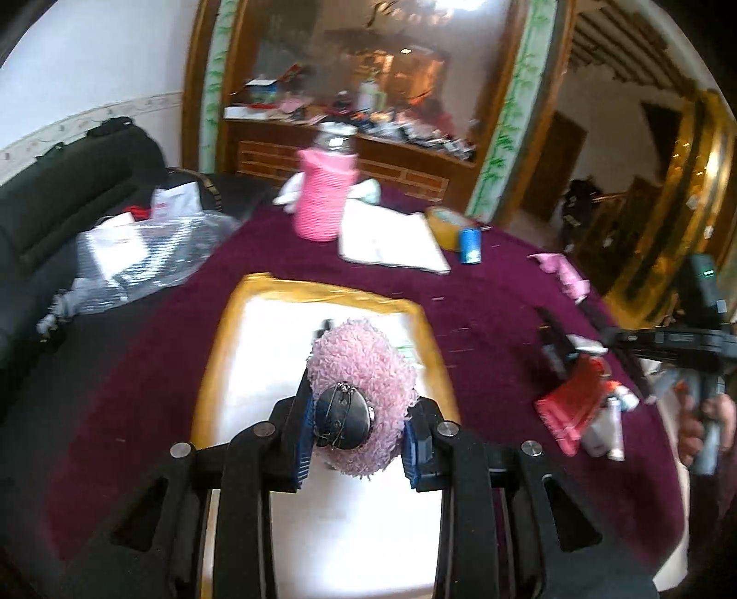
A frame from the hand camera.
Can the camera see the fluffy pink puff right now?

yes

